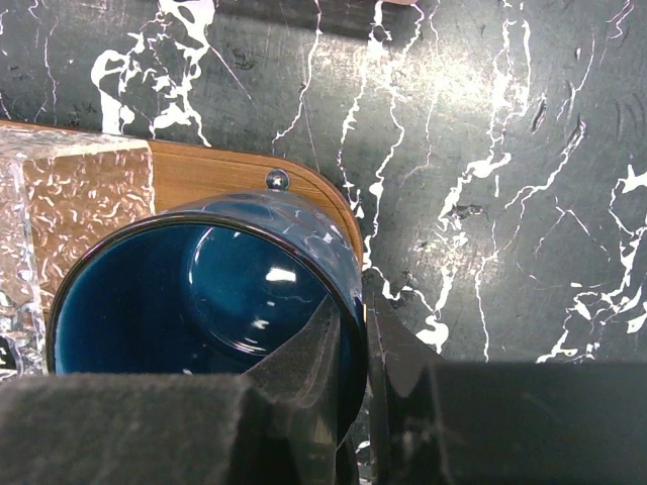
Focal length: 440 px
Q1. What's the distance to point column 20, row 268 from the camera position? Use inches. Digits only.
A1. 5.6

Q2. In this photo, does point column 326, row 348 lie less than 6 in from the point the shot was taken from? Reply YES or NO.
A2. YES

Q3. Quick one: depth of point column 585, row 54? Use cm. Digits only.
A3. 20.4

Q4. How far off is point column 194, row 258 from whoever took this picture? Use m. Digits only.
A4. 0.179

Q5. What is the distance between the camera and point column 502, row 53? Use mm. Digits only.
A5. 208

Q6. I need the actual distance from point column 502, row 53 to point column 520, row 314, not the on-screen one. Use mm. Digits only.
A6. 141

